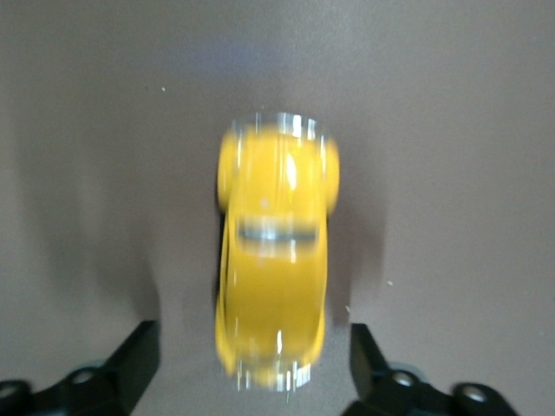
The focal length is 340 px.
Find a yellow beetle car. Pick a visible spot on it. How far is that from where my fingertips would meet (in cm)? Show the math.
Where the fingertips would meet: pixel (257, 331), depth ≈ 16.4 cm
Yellow beetle car: pixel (278, 165), depth ≈ 11.8 cm
Ahead = object depth - fingertip depth = 11.8 - 16.4 = -4.6 cm
Right of the fingertips ≈ 1.0 cm
Down from the fingertips ≈ -7.5 cm
Straight-line distance = √(ahead² + right² + down²) = √((-4.6)² + 1.0² + (-7.5)²) = 8.9 cm
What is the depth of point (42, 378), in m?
0.154
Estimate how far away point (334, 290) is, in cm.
15.4
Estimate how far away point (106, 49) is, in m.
0.133
